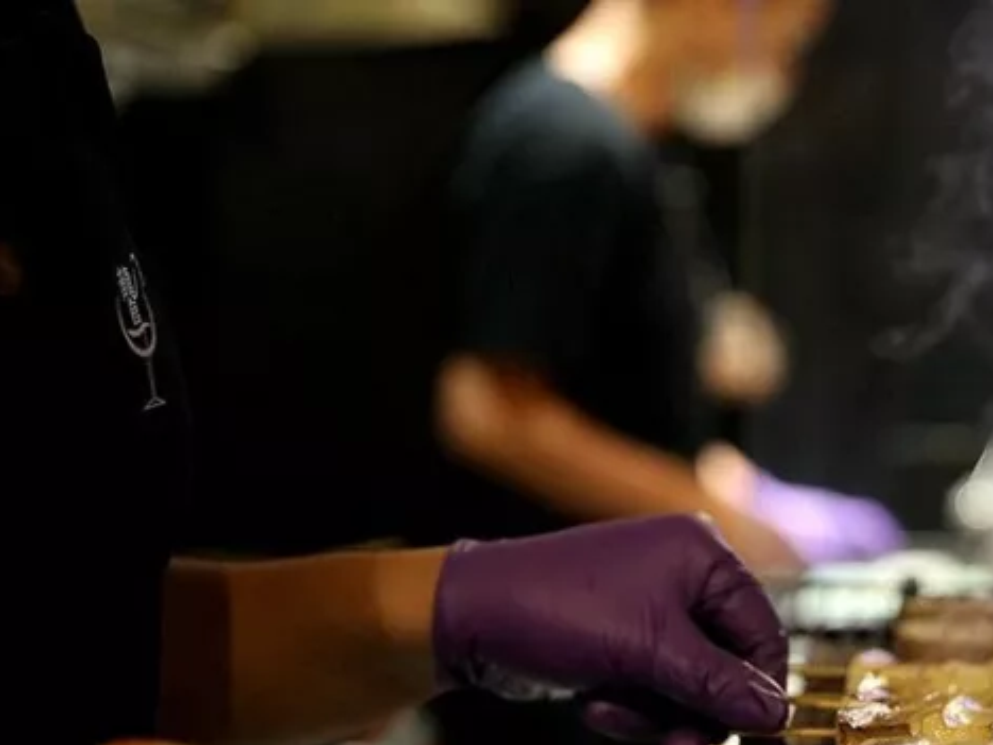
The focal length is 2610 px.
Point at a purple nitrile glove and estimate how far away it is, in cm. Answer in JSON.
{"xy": [620, 631], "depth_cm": 100.6}
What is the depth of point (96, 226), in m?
0.94
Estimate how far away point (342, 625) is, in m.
1.03
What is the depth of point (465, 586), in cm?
102.8
